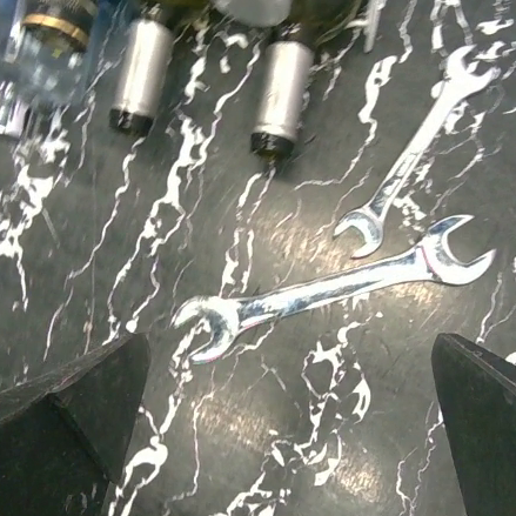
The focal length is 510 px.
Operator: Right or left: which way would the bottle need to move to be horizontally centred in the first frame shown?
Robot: right
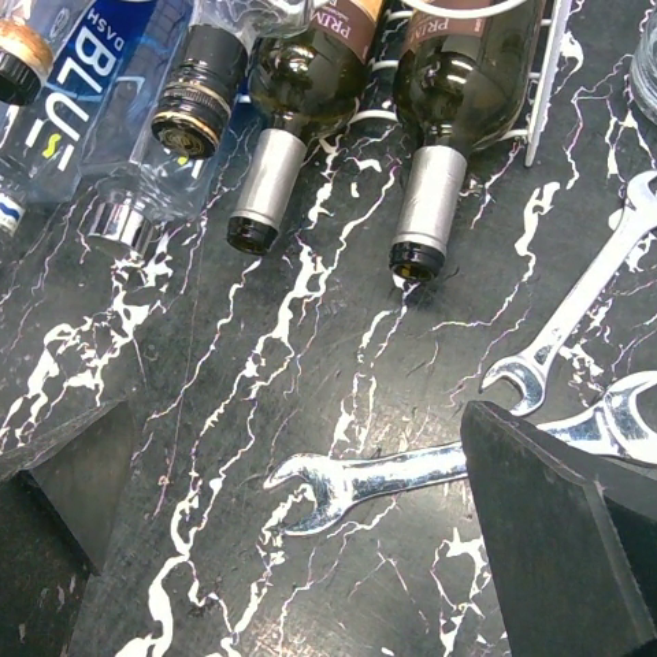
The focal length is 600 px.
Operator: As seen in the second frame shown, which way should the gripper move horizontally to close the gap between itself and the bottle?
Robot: right
